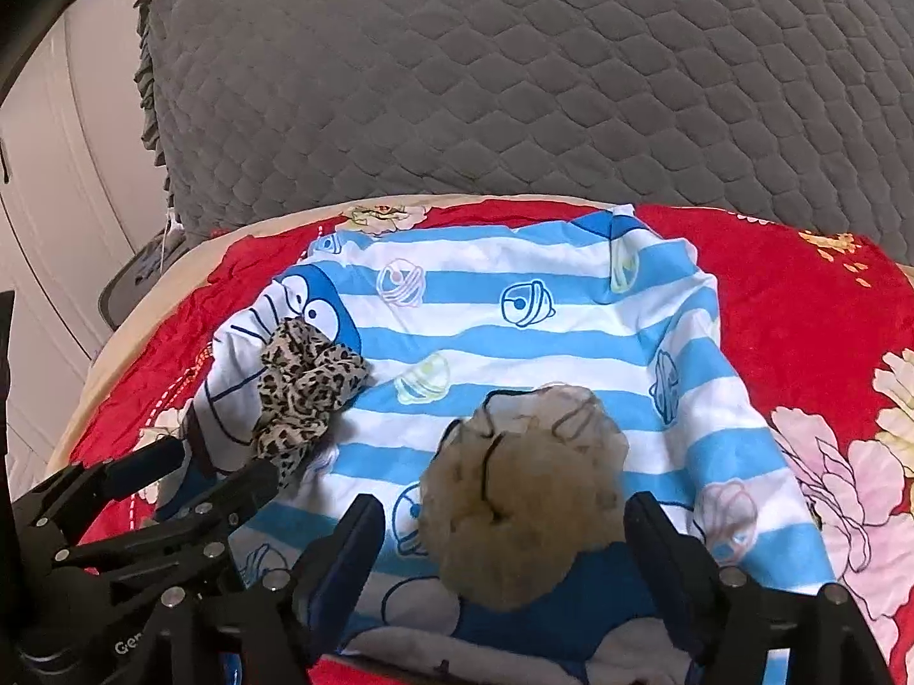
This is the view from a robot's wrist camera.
What size is the sheer beige scrunchie at 524,498 along its longest edge, in centimetres? Return JSON. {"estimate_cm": 9.9}
what depth is the sheer beige scrunchie at 524,498 at
(Unit: centimetres) Return JSON. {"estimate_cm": 13.6}
How wide should I open the fingers to get around the sheer beige scrunchie at 524,498, in centimetres? Return JSON. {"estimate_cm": 7.0}
Determine whether the leopard scrunchie at 307,390 or the grey quilted cushion is closer to the camera. Return JSON. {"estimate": "leopard scrunchie"}
